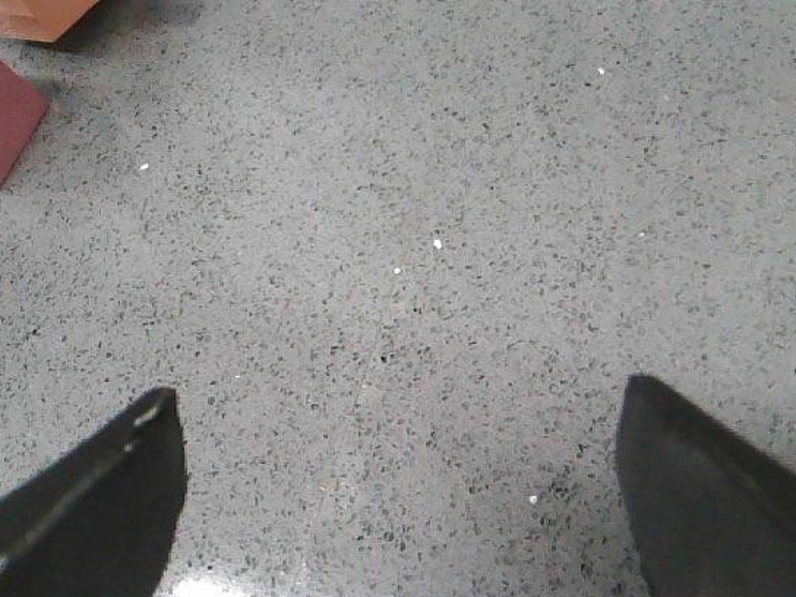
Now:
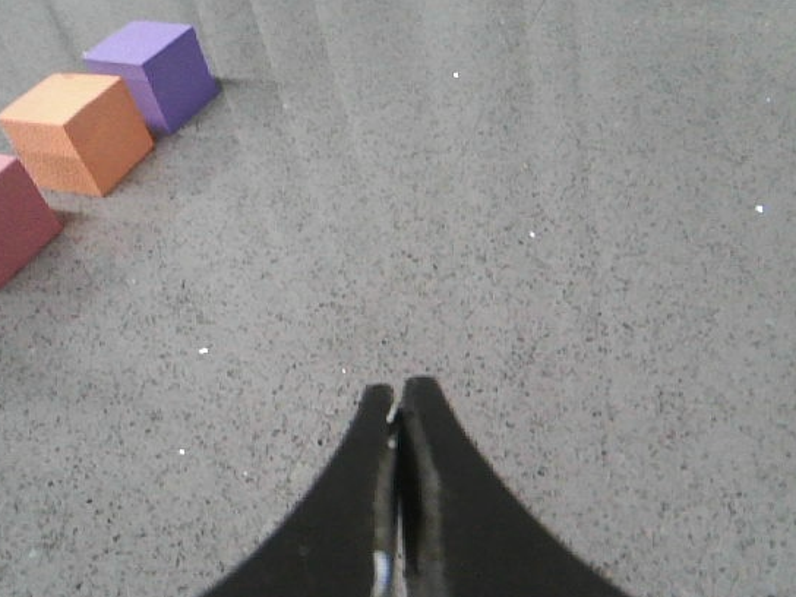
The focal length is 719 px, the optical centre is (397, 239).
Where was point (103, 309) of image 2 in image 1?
[117, 207]
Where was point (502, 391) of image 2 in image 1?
[580, 286]
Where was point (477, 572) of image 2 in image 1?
on the gripper
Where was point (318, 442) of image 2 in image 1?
[381, 359]
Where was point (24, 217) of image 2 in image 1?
[1, 103]
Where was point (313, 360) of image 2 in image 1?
[361, 260]
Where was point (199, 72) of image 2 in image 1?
out of view
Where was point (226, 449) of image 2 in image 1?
[284, 372]
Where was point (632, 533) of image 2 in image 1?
hidden
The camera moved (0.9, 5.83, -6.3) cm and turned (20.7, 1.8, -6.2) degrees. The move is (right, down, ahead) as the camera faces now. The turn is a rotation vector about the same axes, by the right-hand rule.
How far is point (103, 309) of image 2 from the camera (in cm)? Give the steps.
Match in image 1: (117, 207)
Lens distortion: small
With the camera's turn undone = (117, 207) rotated by (-20.7, -1.8, 6.2) degrees = (68, 441)
Shift in y = 441 - 309 = 132 px
Pixels from centre = 441 - 239 = 202 px
Depth = (focal length * move down - pixels from centre * move ahead) / shift = (719 * 5.83 - 202 * (-6.3)) / 132 = (4191.77 - (-1272.6)) / 132 = 5464.37 / 132 = 41.4 cm
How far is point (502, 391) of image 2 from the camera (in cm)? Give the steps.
Match in image 1: (580, 286)
Lens distortion: small
With the camera's turn undone = (580, 286) rotated by (-20.7, -1.8, 6.2) degrees = (551, 585)
Shift in y = 585 - 391 = 194 px
Pixels from centre = 585 - 239 = 346 px
Depth = (focal length * move down - pixels from centre * move ahead) / shift = (719 * 5.83 - 346 * (-6.3)) / 194 = (4191.77 - (-2179.8)) / 194 = 6371.57 / 194 = 32.8 cm
